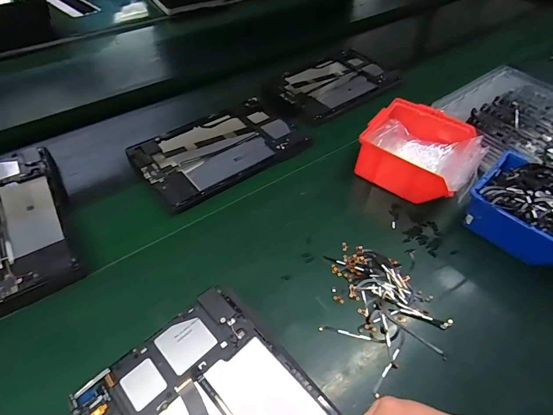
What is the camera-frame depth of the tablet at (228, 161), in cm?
51.6
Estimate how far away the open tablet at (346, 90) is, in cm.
64.6
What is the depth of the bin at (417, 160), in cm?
48.0
